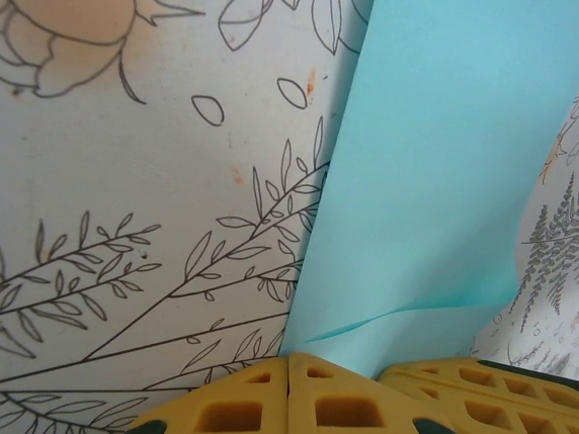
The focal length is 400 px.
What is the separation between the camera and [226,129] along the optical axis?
6.3 cm

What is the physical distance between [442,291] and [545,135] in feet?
0.20

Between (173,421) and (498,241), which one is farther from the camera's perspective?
(498,241)

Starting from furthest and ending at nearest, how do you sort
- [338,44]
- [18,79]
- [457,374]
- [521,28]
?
[457,374], [521,28], [338,44], [18,79]

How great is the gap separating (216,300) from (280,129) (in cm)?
3.3

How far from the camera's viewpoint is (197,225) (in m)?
0.07

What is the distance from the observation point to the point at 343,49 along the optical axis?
71 millimetres

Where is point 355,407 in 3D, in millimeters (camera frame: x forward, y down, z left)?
(71, 35, -12)

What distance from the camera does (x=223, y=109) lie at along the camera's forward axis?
6.2 centimetres

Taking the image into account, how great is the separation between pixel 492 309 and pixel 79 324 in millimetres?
139

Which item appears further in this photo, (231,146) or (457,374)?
(457,374)

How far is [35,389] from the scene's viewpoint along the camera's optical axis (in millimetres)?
59

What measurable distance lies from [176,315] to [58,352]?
19mm

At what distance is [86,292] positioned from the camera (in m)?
0.06

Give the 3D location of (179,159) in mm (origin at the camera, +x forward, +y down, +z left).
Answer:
(61, -9, 17)

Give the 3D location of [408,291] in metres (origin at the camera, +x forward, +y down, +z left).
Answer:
(0.113, 0.021, -0.034)

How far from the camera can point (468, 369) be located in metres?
0.13

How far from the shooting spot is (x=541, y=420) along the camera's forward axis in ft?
0.34

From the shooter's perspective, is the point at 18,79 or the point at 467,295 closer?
the point at 18,79

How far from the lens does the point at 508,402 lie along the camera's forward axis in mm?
108

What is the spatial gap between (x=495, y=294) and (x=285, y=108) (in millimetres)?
119

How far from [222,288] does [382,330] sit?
0.187 ft

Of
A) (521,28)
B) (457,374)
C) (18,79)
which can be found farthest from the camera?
(457,374)
